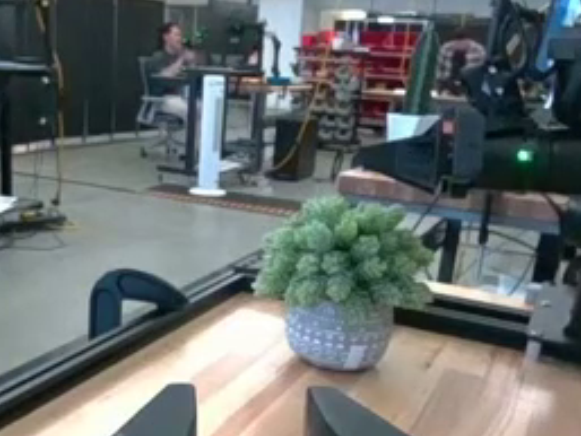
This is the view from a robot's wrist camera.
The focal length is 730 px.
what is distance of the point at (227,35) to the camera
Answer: 205.7 in
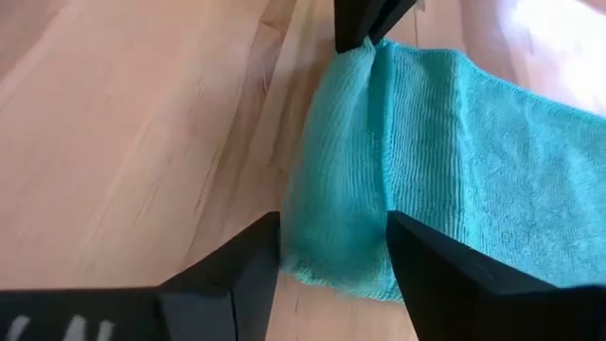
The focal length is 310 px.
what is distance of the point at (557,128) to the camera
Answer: 7.3 in
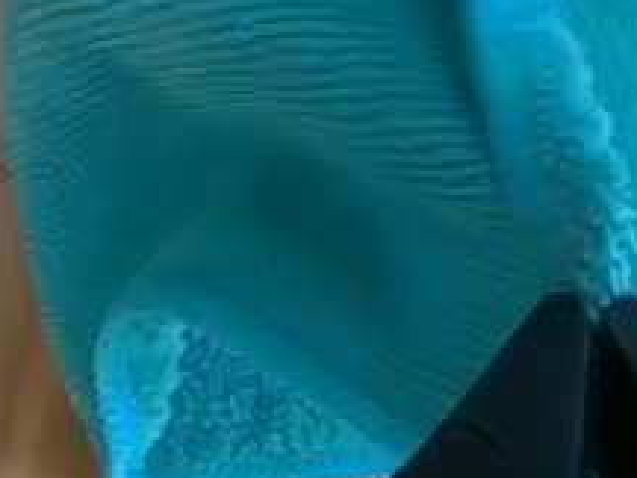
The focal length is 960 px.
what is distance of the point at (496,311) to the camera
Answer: 6.0 in
